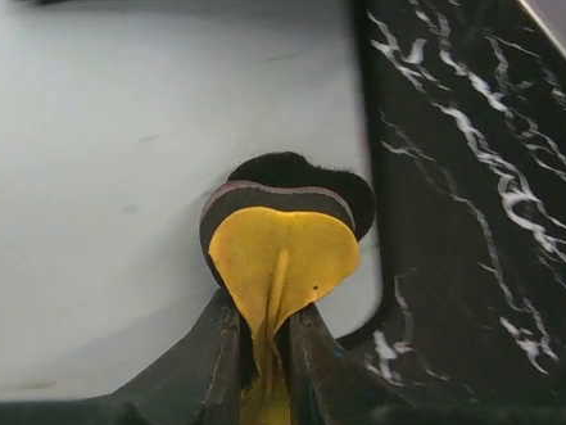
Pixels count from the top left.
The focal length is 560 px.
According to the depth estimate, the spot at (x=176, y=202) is 5in from the camera.
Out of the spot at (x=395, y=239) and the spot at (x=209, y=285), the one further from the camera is the spot at (x=395, y=239).
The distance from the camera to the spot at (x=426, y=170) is 13in.
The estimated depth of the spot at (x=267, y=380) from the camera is 5in.
